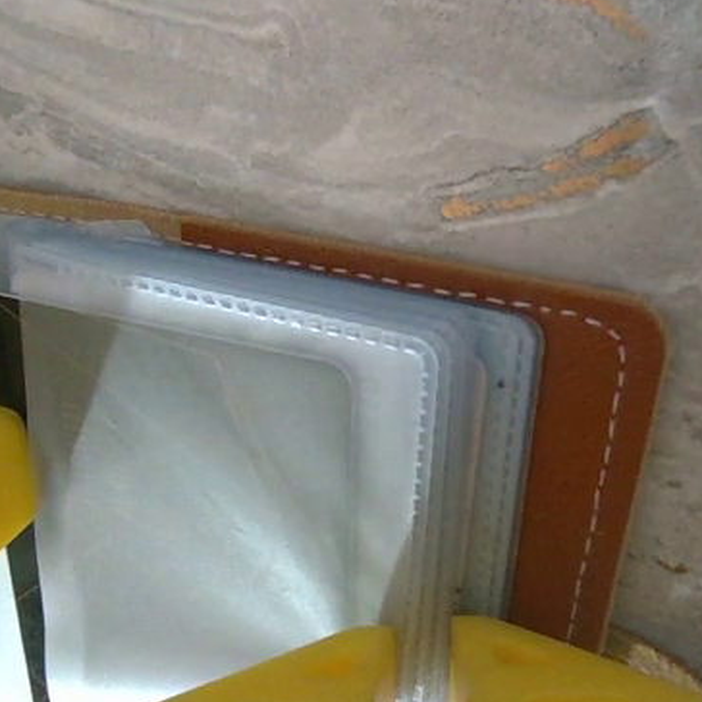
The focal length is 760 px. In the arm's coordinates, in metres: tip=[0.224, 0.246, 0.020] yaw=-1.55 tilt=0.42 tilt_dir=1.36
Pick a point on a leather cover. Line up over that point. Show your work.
Leather cover: at (602, 359)
Spot straight below the gripper: (423, 656)
Error right in the image: about 0.018 m
Error up in the image: about 0.040 m
Image right, in the arm's axes = (cos(yaw), sin(yaw)) = (cos(-1.55), sin(-1.55)) = (0.021, -1.000)
Image up, in the arm's axes = (-sin(yaw), cos(yaw)) = (1.000, 0.021)
Move = error right * image right + error up * image up = 0.018 * (0.021, -1.000) + 0.040 * (1.000, 0.021) = (0.040, -0.017) m
Goal = tip + move = (0.224, 0.246) + (0.040, -0.017) = (0.264, 0.229) m
Length of the move = sqrt(0.040^2 + (-0.017)^2) = 0.043 m
Lined up to begin with (within 0.02 m)? 0.043 >= 0.02, so no
